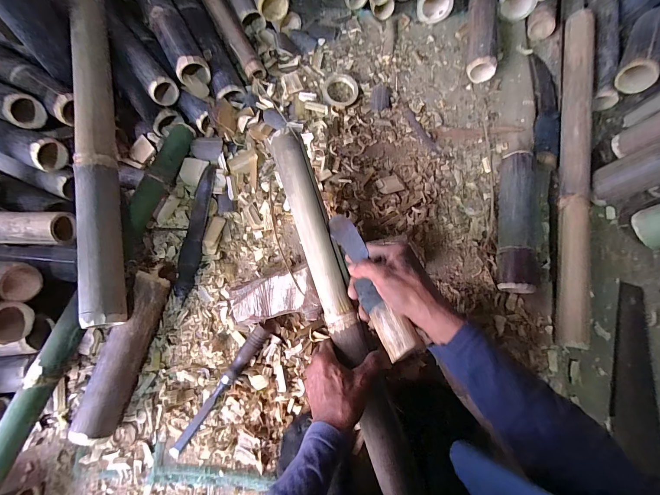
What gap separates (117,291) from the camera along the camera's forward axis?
46.2cm

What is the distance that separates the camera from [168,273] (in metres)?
0.554

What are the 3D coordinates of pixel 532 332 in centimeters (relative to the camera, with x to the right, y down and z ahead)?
(34.8, 14.6, 52.3)

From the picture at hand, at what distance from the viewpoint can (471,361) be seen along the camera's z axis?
0.319m

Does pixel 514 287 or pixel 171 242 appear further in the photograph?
pixel 171 242

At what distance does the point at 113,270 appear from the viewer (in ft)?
1.518

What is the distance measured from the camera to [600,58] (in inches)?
23.42

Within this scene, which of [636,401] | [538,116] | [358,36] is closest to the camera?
[636,401]

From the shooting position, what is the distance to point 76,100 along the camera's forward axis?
0.513 meters

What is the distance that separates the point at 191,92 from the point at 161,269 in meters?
0.346

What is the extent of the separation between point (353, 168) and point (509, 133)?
322mm

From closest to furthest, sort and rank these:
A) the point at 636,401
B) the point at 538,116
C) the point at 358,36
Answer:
the point at 636,401
the point at 538,116
the point at 358,36

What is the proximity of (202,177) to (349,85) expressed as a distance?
367mm

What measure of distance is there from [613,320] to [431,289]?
41.9 cm

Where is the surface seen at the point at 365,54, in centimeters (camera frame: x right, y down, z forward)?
(8.0, -43.4, 68.3)

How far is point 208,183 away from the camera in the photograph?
1.943 feet

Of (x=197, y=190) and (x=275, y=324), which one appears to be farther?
(x=197, y=190)

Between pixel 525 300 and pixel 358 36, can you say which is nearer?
pixel 525 300

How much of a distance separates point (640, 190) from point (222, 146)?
2.566 ft

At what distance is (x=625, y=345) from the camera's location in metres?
0.514

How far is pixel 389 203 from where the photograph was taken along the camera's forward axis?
0.579m

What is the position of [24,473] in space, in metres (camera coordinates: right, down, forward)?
(-0.488, 0.361, 0.485)

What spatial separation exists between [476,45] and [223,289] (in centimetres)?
69.2
